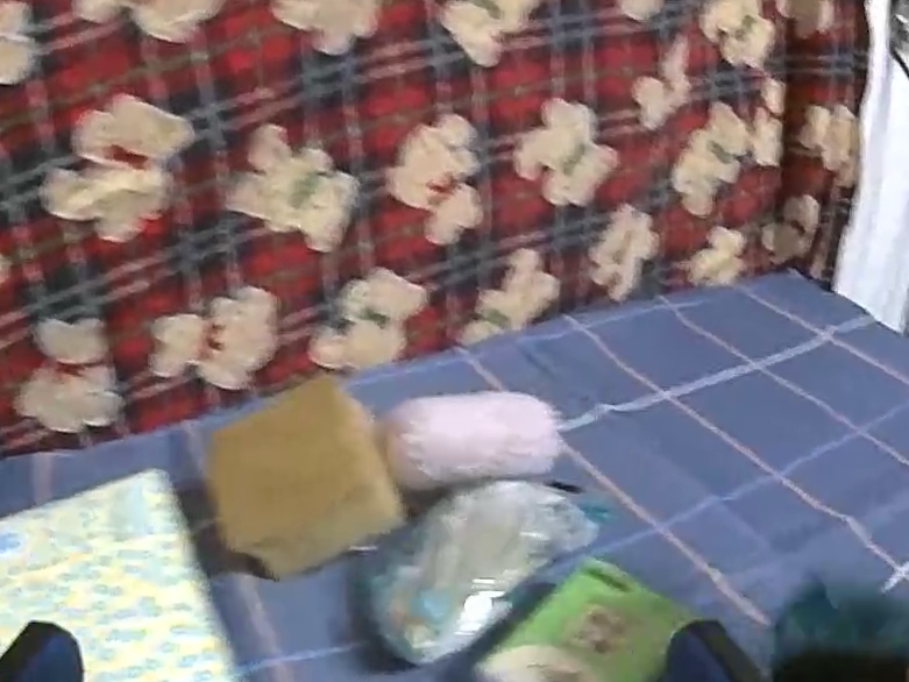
Question: Trimming the picture from its right side, which would disappear sooner: the small green packet near (588,651) or the yellow sponge?
1: the yellow sponge
2: the small green packet
Answer: 2

Question: Seen from in front of a backlit sign showing this photo, does the small green packet near (588,651) appear to the right or left of the yellow sponge?
1: left
2: right
Answer: 2

Question: If the picture loses rows of pixels from its top, does the yellow sponge outlast the small green packet near (588,651)?
1: yes
2: no
Answer: 2

Question: With a dark bar growing down from the image's top, would the yellow sponge stay uncovered longer than the small green packet near (588,651)?
1: yes
2: no
Answer: 2

